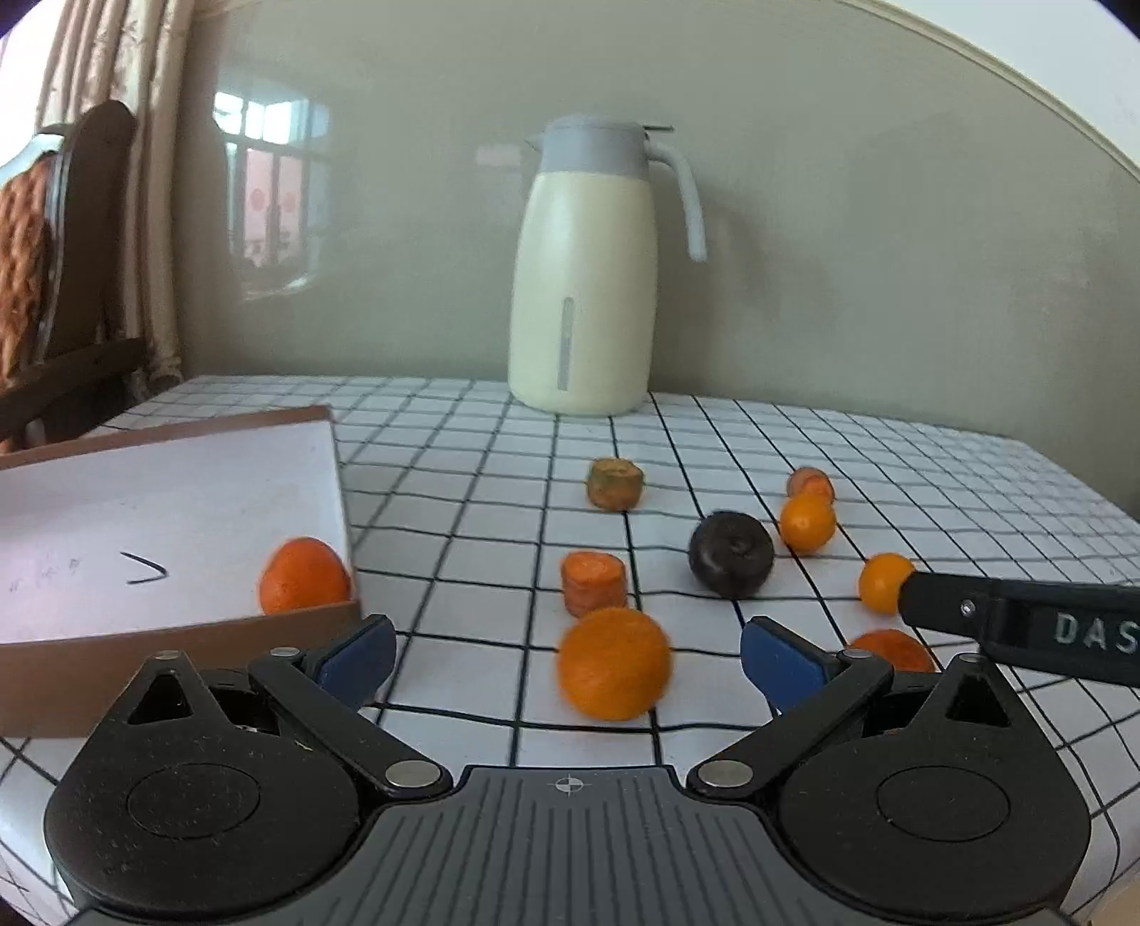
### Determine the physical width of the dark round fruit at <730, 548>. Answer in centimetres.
Around 4.1 centimetres.

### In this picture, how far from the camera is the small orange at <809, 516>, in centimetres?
Around 27.0 centimetres.

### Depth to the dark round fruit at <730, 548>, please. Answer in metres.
Around 0.236 metres.

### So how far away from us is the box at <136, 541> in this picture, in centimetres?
Around 22.6 centimetres.

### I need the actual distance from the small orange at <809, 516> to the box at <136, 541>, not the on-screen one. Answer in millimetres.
Around 377 millimetres.

